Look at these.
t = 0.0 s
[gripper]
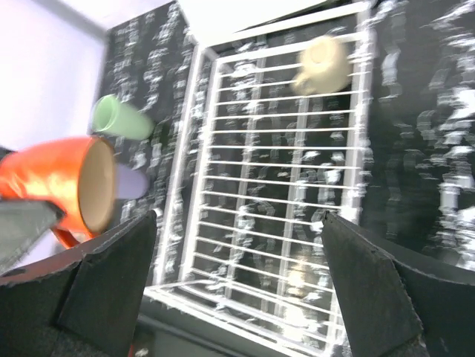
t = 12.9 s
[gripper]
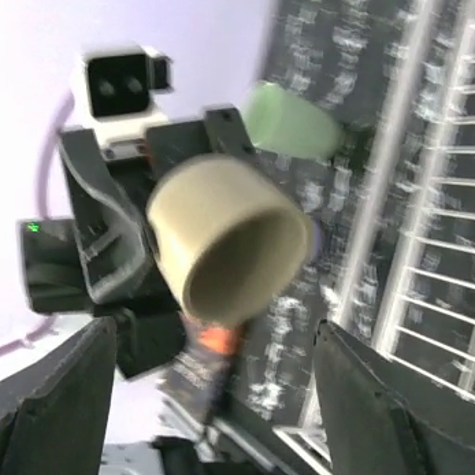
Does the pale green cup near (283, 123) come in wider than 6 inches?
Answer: No.
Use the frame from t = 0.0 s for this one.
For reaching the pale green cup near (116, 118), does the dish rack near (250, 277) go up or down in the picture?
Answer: Up.
